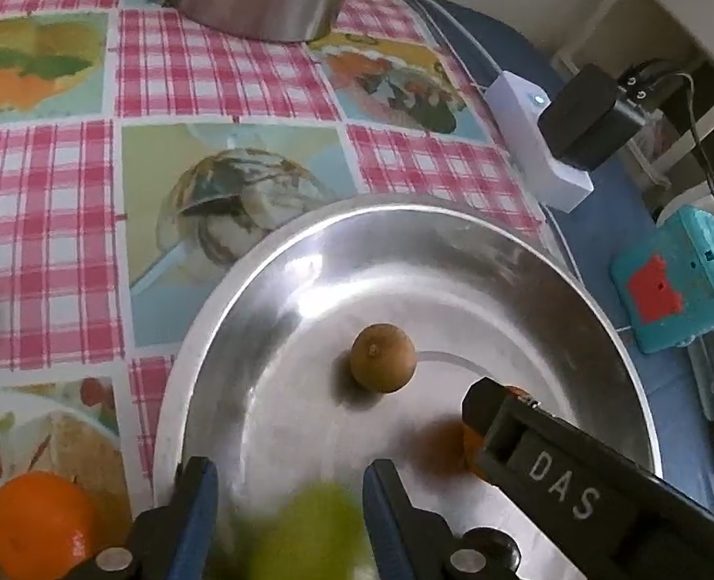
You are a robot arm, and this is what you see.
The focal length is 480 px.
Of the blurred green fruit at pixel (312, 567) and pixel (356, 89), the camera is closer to the blurred green fruit at pixel (312, 567).
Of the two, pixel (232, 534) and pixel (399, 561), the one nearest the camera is pixel (399, 561).
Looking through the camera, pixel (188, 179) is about 0.200 m away.
